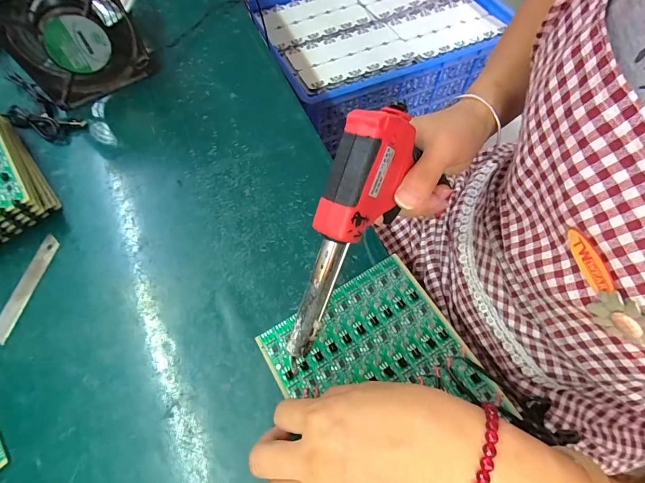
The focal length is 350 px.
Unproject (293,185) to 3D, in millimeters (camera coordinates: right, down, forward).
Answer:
(-30, -57, 353)

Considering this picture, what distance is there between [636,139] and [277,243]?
255mm

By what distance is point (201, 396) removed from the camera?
0.894 feet

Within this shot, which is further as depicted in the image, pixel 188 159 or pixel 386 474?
pixel 188 159

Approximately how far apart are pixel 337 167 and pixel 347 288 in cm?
12.2

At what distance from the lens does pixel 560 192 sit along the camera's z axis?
0.701 ft

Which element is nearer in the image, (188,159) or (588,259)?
(588,259)

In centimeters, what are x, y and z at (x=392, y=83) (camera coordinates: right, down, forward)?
(17.6, -40.1, 87.6)

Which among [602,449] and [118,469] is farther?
[602,449]

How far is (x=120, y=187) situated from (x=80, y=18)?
0.557 feet

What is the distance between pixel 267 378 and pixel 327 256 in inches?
4.73

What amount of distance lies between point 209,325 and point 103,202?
0.585 ft

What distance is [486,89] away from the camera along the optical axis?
29.2 cm

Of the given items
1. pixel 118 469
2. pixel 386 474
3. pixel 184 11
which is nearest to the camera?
pixel 386 474

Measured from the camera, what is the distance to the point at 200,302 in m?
0.304

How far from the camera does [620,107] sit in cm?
17.3

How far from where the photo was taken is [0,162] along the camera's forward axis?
327 mm

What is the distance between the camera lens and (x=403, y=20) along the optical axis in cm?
98.2

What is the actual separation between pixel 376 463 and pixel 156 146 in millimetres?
368

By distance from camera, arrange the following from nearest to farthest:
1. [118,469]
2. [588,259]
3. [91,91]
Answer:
[588,259] < [118,469] < [91,91]

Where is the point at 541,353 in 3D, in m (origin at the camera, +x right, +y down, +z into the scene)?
(0.186, 0.095, 0.298)

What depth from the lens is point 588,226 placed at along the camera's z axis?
0.647 ft

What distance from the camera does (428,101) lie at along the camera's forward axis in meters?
1.009
